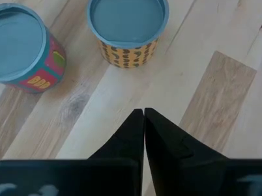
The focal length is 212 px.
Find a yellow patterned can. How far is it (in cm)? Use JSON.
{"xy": [128, 23], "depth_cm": 16.8}
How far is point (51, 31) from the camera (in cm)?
22.3
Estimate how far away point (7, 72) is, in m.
0.16
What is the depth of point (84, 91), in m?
0.21
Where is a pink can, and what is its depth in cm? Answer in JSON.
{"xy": [14, 49], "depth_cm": 16.7}
